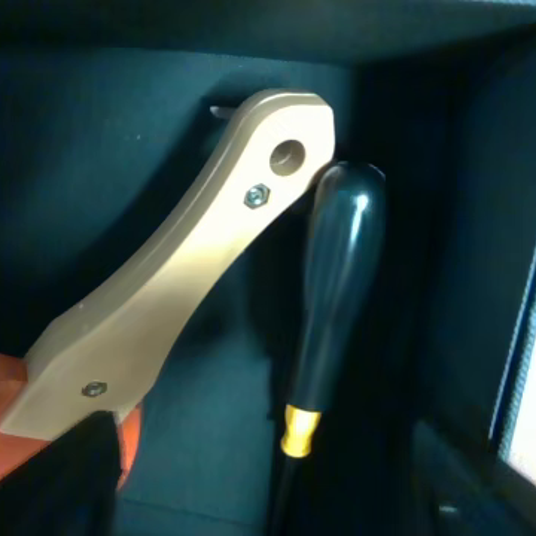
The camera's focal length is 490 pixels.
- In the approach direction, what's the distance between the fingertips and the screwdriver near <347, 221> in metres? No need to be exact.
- about 0.05 metres
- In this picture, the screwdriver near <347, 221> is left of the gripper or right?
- right
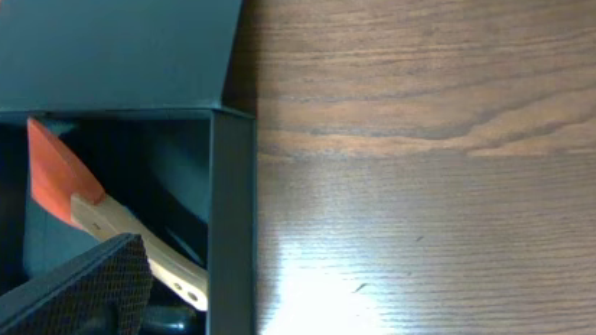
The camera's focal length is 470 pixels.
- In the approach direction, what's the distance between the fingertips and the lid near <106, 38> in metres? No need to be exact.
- about 0.26 metres
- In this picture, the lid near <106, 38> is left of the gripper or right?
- left
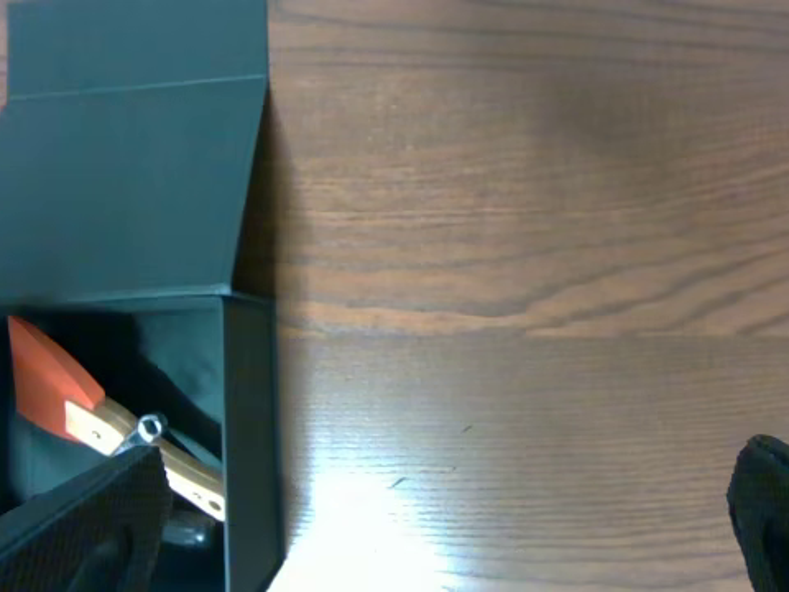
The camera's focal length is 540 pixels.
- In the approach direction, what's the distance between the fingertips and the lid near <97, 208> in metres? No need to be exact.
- about 0.25 metres
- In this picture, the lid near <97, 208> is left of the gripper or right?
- left
